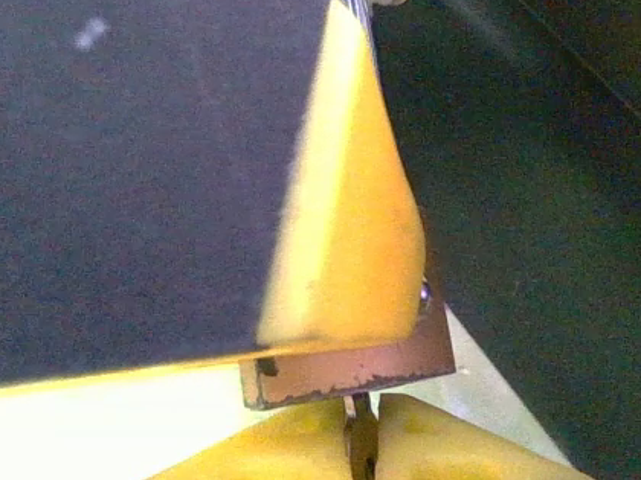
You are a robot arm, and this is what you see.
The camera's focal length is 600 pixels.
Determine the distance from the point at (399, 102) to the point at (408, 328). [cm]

About 7.3 centimeters, straight-line.

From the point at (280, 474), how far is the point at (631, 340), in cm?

roughly 6.8 centimeters

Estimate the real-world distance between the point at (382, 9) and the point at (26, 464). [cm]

It comes to 11.0 centimeters.

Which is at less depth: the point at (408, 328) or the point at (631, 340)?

The point at (408, 328) is closer.

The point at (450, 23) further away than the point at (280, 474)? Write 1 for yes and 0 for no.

1

